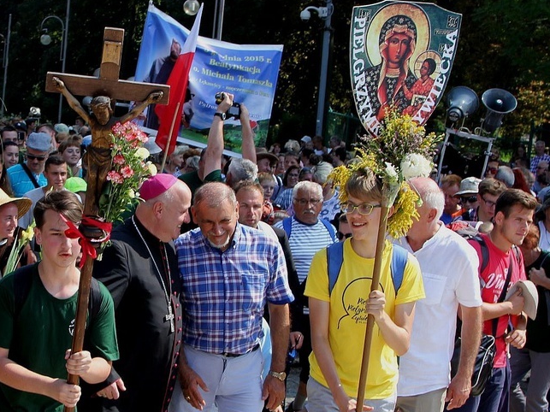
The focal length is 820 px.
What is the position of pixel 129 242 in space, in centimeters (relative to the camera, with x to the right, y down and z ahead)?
(-80, 20, 451)

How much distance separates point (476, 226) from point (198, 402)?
3.31 meters

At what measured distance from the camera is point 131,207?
5445 millimetres

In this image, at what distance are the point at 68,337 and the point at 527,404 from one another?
452cm

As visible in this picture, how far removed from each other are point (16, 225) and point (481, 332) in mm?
3275

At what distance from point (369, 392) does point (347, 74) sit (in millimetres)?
27912

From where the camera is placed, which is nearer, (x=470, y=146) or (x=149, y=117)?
(x=149, y=117)

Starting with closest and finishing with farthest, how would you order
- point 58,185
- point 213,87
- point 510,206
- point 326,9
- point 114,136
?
1. point 114,136
2. point 510,206
3. point 58,185
4. point 213,87
5. point 326,9

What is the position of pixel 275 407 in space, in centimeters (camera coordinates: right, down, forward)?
(0, 121, 493)

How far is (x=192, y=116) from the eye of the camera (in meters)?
9.71

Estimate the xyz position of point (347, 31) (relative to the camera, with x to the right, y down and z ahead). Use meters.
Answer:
(2.66, -6.41, 30.25)

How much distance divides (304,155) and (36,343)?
12.3 m

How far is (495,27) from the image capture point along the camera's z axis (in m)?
19.8

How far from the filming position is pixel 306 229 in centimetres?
756

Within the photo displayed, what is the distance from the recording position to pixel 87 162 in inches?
140

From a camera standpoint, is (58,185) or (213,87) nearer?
(58,185)

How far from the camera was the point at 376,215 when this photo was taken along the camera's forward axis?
4.46 meters

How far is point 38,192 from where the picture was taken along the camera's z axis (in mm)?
7740

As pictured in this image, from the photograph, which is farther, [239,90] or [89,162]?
[239,90]

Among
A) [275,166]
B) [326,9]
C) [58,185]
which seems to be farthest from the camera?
[326,9]

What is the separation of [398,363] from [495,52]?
2134 centimetres

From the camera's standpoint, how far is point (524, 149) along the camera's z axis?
66.2 ft

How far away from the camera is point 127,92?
3.64 m
